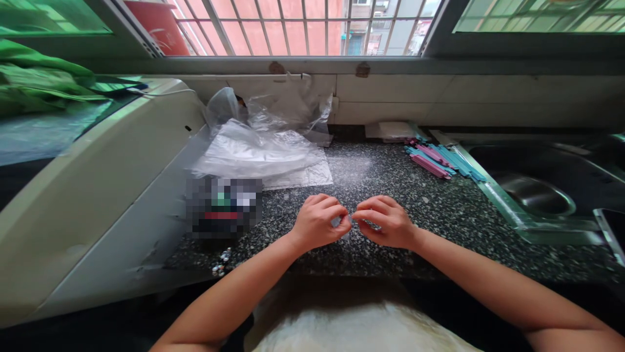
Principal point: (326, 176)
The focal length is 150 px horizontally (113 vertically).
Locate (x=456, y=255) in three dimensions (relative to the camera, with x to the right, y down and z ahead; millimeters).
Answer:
(192, 155, 227)

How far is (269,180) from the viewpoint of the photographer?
15.94 inches

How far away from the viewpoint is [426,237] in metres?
0.241

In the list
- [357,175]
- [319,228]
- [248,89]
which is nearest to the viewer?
[319,228]

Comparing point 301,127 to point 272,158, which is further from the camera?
point 301,127

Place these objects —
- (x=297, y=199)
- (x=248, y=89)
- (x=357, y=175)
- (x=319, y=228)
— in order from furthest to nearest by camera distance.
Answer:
(x=248, y=89)
(x=357, y=175)
(x=297, y=199)
(x=319, y=228)

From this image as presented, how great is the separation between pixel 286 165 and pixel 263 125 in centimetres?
17.6

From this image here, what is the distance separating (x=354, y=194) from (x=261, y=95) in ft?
1.466

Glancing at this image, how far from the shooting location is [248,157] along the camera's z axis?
0.338 metres

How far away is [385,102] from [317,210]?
0.527m

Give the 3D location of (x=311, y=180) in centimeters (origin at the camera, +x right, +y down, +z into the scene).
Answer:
(-4.1, 1.6, 40.1)

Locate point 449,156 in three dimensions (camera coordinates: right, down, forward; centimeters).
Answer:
(36.4, -7.8, 45.5)

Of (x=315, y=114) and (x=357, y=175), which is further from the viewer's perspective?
(x=315, y=114)

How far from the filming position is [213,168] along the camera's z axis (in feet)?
1.249

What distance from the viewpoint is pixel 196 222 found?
11.87 inches

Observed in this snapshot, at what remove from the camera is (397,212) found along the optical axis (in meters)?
0.235

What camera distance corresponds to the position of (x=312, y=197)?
26.7 cm

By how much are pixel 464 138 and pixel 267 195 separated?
680 millimetres

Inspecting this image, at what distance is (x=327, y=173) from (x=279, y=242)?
0.802 feet

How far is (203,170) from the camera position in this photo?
1.253ft

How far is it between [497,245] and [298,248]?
372 millimetres

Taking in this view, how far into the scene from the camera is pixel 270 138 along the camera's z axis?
18.18 inches

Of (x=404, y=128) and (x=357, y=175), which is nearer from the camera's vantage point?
(x=357, y=175)
